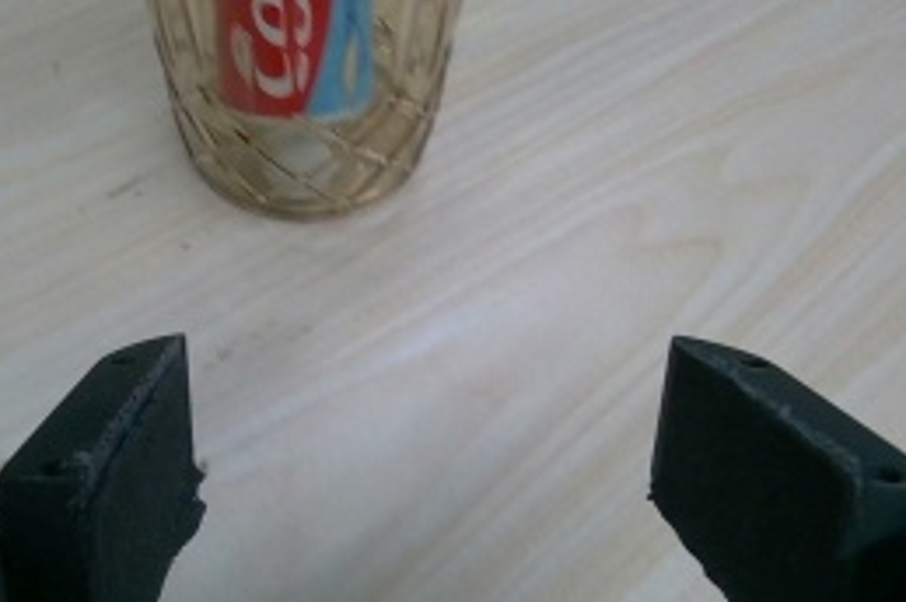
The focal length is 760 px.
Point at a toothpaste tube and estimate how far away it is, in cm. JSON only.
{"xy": [295, 47], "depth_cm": 15.7}
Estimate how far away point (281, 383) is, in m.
0.177
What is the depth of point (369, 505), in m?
0.165
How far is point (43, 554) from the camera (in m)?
0.068
